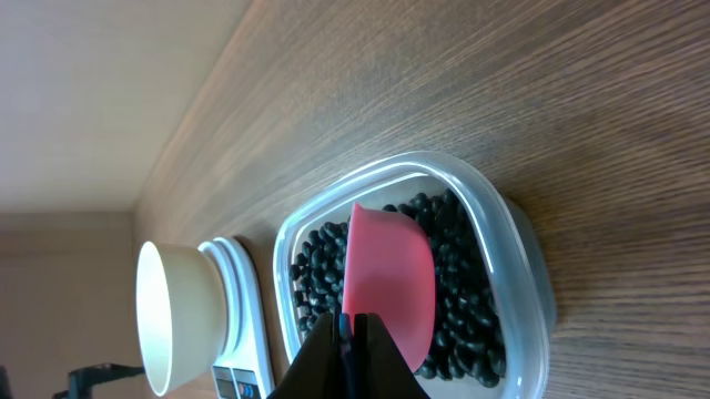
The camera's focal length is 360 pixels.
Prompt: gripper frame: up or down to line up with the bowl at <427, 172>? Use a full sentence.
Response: In the gripper's frame, the vertical direction toward the bowl at <427, 172> is up.

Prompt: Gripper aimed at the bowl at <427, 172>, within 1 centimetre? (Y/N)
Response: N

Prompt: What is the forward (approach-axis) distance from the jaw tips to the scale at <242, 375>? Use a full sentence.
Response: The forward distance from the fingertips along the gripper's pointing direction to the scale at <242, 375> is 21.8 centimetres.

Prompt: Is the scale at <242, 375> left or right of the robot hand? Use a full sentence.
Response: In the photo, the scale at <242, 375> is found to the left of the gripper.

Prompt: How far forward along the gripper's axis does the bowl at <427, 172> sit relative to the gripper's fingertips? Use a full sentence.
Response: The forward distance from the fingertips along the gripper's pointing direction to the bowl at <427, 172> is 6.4 centimetres.

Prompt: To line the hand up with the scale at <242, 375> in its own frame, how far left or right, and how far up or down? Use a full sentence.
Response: The sideways and vertical offset from the gripper's axis to the scale at <242, 375> is 12.7 centimetres to the left and 28.5 centimetres down.

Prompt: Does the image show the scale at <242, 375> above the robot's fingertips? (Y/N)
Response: N.

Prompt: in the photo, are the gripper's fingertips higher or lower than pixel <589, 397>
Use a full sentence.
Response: In the photo, the gripper's fingertips appear higher than pixel <589, 397>.

